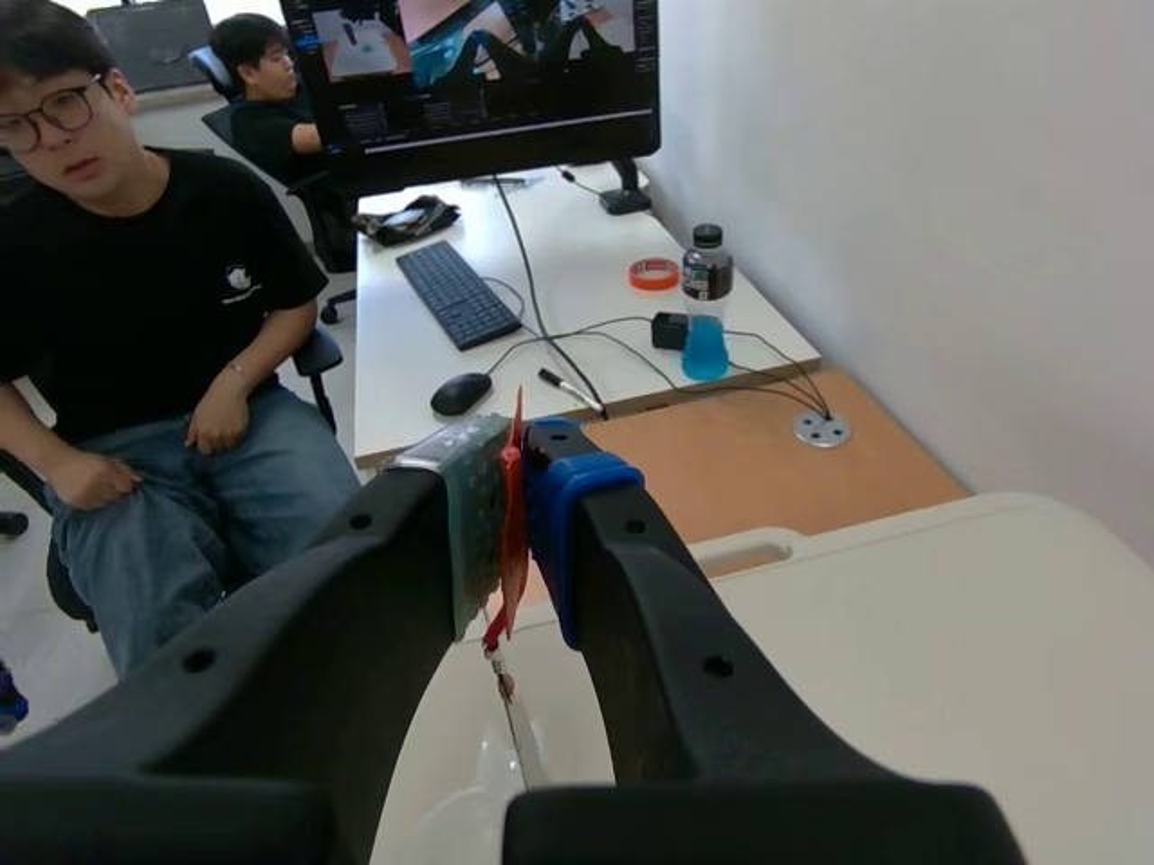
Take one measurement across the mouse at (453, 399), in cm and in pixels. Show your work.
Physical span ≈ 8.9 cm
Endpoints: (437, 414), (482, 374)
Apparent span = √((482 − 437)² + (414 − 374)²) = 60 px
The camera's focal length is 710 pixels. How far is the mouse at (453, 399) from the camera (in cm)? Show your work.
Depth = focal length × physical span / apparent span = 710 × 8.9 / 60 = 105.3 cm
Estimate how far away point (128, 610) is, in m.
1.051
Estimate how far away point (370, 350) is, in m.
1.168
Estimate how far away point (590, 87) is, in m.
1.222
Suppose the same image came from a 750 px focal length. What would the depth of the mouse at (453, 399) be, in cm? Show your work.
Depth = focal length × physical span / apparent span = 750 × 8.9 / 60 = 111.2 cm
